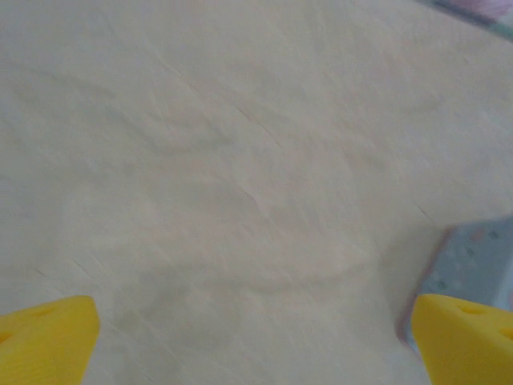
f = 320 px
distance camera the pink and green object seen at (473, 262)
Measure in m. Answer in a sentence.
The camera depth at the pink and green object seen at (473, 262) is 0.233 m.

